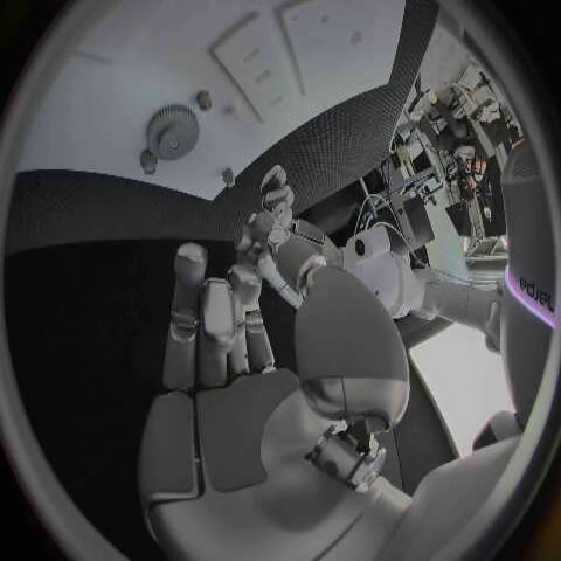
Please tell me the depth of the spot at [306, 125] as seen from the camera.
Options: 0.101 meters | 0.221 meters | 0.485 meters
0.221 meters

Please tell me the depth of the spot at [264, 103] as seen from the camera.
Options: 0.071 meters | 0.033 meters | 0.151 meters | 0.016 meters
0.151 meters

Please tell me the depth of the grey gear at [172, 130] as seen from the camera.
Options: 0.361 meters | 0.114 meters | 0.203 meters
0.114 meters

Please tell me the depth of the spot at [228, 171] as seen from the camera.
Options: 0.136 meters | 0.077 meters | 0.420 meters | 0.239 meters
0.239 meters

